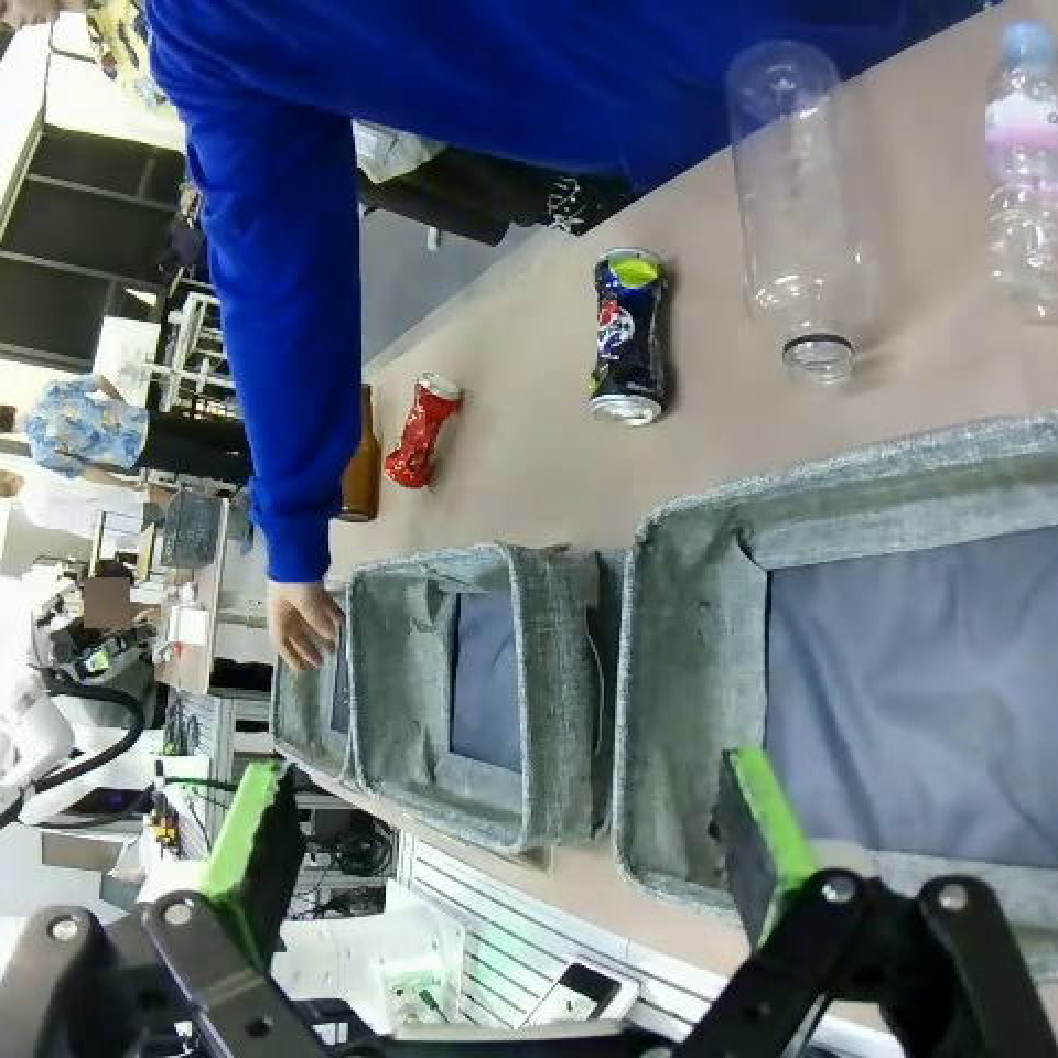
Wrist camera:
Q: Checking: how far is the dark can at 629,333 from the Can basket at 889,479?
A: 0.263 m
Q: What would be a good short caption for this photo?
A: Sorting cans and bottles beside fabric bins
Q: How wide is the dark can at 629,333 from the gripper's point of view?
A: 0.050 m
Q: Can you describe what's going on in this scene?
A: A person in a blue long-sleeved top is reaching across a table toward a row of grey fabric bins. Crushed cans and bottles are lying on the table, and a gripper with green-edged fingers is in the foreground. The view is turned sideways, with other people and a robot arm in the background.
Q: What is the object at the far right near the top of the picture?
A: A clear plastic bottle
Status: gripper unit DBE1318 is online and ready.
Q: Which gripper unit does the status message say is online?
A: The gripper unit that is online is DBE1318.
